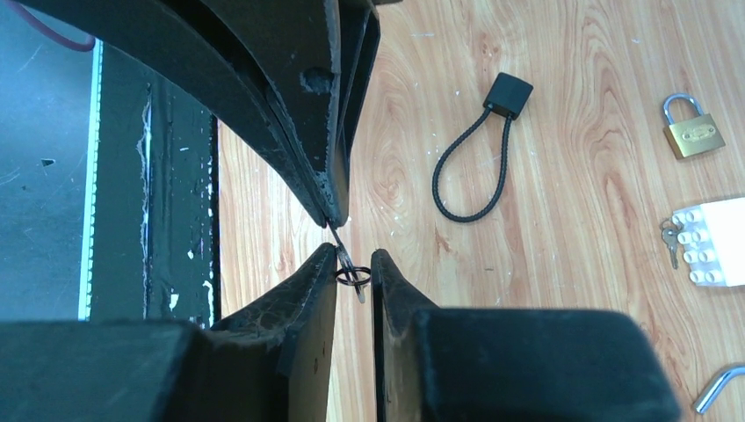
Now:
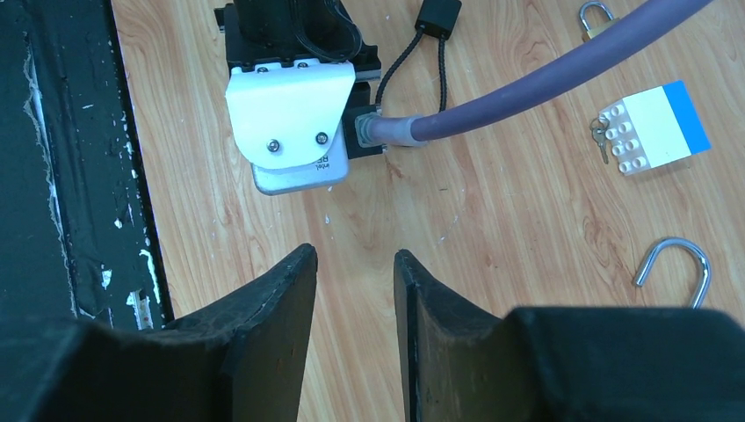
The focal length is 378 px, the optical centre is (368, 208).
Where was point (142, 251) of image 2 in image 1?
[205, 283]
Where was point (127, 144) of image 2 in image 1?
[209, 185]
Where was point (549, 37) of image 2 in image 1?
[625, 126]
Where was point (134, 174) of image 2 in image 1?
[210, 213]
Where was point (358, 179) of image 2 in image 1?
[405, 247]
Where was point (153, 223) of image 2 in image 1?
[218, 259]
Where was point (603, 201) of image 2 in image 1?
[665, 309]
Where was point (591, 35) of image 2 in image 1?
[674, 129]
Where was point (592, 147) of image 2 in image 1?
[660, 248]
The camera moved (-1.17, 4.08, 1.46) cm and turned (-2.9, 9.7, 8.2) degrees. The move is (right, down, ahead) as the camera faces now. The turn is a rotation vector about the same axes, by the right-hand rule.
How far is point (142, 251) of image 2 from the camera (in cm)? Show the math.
In image 1: (205, 283)
Lens distortion: small
Without the rotation = (205, 283) rotated by (2.9, -9.7, -8.2) degrees = (137, 298)
Parallax in y = 298 - 251 = 47 px
Pixels from centre = 298 - 208 = 90 px
Depth = (focal length × move down - pixels from centre × move ahead) / parallax = (378 × 4.08 - 90 × 1.46) / 47 = (1542.24 - 131.4) / 47 = 1410.84 / 47 = 30.0 cm
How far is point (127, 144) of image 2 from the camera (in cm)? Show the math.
In image 1: (209, 185)
Lens distortion: small
Without the rotation = (209, 185) rotated by (2.9, -9.7, -8.2) degrees = (123, 193)
Parallax in y = 193 - 144 = 49 px
Pixels from centre = 193 - 208 = -15 px
Depth = (focal length × move down - pixels from centre × move ahead) / parallax = (378 × 4.08 - (-15) × 1.46) / 49 = (1542.24 - (-21.9)) / 49 = 1564.14 / 49 = 31.9 cm
